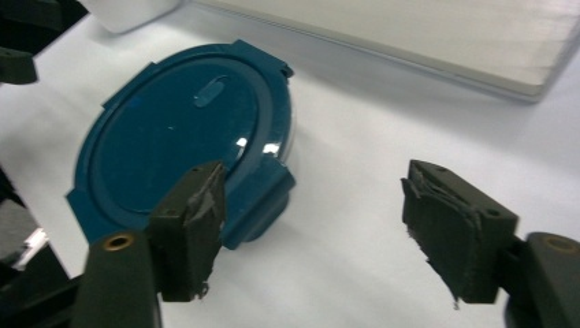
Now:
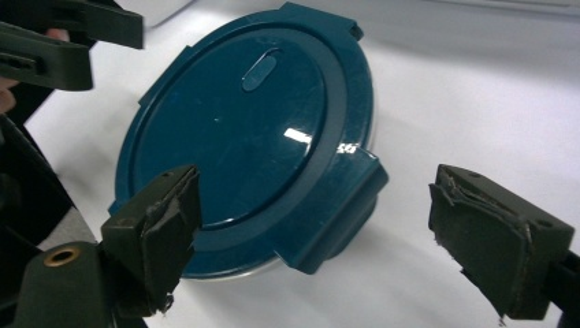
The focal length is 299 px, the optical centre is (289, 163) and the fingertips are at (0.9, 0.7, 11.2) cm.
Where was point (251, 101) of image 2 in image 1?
[199, 116]
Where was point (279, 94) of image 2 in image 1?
[223, 113]
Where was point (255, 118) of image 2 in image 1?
[202, 129]
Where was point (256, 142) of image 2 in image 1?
[201, 148]
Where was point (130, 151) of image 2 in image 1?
[91, 146]
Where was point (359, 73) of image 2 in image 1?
[283, 104]
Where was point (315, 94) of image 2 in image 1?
[249, 116]
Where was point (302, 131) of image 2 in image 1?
[237, 143]
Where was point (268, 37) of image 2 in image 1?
[220, 66]
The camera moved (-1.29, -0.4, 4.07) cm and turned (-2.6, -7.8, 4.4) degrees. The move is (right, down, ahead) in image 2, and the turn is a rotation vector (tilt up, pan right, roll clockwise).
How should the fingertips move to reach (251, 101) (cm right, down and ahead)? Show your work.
Same point in image 1: (199, 116)
Lens distortion: small
With the camera's turn undone = (199, 116) rotated by (2.6, 7.8, -4.4) degrees = (238, 109)
Disparity in x = 238 - 251 = -13 px
Pixels from centre = 238 - 289 = -51 px
Depth = (focal length · move right - pixels from centre · move ahead) / disparity = (299 · (-1.29) - (-51) · 4.07) / (-13) = (-385.71 - (-207.57)) / (-13) = -178.14 / (-13) = 13.7 cm
Right of the camera = (x - centre x) · depth / focal length = (251 - 289) · 13.7 / 299 = -1.7 cm
Down from the camera = (y - centre y) · depth / focal length = (101 - 163) · 13.7 / 299 = -2.8 cm
Offset = (right, down, depth) - fingertips = (-1.7, -2.8, 13.7) - (0.9, 0.7, 11.2) = (-2.6, -3.5, 2.5) cm
Between the fingers? no
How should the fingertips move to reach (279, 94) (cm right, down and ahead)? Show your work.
Same point in image 1: (223, 113)
Lens distortion: small
With the camera's turn undone = (223, 113) rotated by (2.6, 7.8, -4.4) degrees = (260, 104)
Disparity in x = 260 - 279 = -19 px
Pixels from centre = 260 - 289 = -29 px
Depth = (focal length · move right - pixels from centre · move ahead) / disparity = (299 · (-1.29) - (-29) · 4.07) / (-19) = (-385.71 - (-118.03)) / (-19) = -267.68 / (-19) = 14.1 cm
Right of the camera = (x - centre x) · depth / focal length = (279 - 289) · 14.1 / 299 = -0.5 cm
Down from the camera = (y - centre y) · depth / focal length = (94 - 163) · 14.1 / 299 = -3.3 cm
Offset = (right, down, depth) - fingertips = (-0.5, -3.3, 14.1) - (0.9, 0.7, 11.2) = (-1.4, -4.0, 2.9) cm
Between the fingers? no
